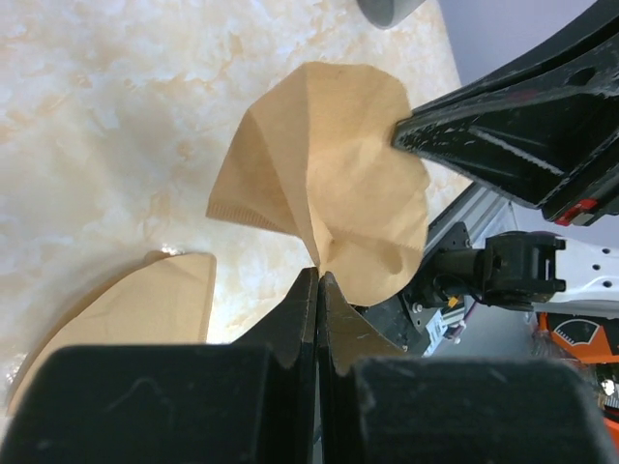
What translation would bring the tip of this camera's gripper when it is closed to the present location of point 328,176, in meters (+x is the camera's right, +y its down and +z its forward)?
(0.006, -0.047, 0.037)

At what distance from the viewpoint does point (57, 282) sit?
0.761 feet

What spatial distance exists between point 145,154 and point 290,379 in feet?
0.88

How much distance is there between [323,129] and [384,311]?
326 mm

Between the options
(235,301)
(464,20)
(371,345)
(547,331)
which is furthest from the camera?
(547,331)

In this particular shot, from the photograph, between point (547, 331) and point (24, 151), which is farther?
point (547, 331)

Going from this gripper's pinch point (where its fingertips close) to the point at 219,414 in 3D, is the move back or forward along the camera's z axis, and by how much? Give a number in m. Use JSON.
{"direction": "back", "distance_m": 0.119}

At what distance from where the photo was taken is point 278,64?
36.2cm

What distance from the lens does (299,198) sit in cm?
14.3

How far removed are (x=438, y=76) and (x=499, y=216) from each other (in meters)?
0.29

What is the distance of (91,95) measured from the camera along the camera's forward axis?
251 mm

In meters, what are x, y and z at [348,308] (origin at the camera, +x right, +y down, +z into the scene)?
(0.009, 0.021, 0.102)

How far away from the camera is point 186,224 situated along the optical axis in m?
0.29

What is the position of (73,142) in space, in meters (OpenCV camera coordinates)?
(-0.156, -0.058, 0.242)

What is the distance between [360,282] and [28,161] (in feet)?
0.69

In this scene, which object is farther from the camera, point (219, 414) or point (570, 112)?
point (570, 112)

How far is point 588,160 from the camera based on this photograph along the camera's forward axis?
159 mm

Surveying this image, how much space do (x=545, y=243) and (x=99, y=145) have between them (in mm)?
435

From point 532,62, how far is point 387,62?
0.36 metres

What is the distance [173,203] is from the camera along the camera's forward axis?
0.935 ft

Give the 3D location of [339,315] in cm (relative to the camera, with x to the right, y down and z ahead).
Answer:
(0.7, 2.1, 9.7)

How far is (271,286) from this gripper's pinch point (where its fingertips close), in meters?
0.20

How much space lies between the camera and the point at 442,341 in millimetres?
536

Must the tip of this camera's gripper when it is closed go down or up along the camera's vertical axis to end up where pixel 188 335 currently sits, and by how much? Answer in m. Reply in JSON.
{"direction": "down", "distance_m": 0.058}

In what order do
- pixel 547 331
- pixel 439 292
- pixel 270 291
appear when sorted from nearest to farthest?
pixel 270 291, pixel 439 292, pixel 547 331

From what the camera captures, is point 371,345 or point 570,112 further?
point 570,112

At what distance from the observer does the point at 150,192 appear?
0.27m
